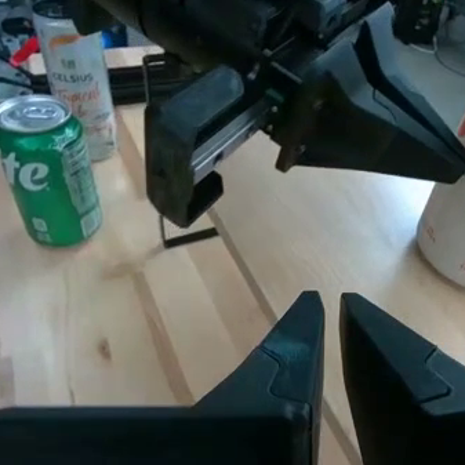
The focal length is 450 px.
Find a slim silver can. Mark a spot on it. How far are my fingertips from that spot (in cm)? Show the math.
Where the fingertips would meet: at (344, 317), depth ≈ 10.9 cm
Slim silver can: at (72, 51), depth ≈ 42.0 cm
Forward = object depth − fingertip depth = 42.0 − 10.9 = 31.1 cm
Right of the fingertips ≈ -22.6 cm
Down from the fingertips ≈ -19.7 cm
Straight-line distance = √(forward² + right² + down²) = √(31.1² + (-22.6)² + (-19.7)²) = 43.2 cm
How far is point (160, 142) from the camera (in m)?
0.143
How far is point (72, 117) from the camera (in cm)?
35.4
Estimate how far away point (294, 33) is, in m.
0.184
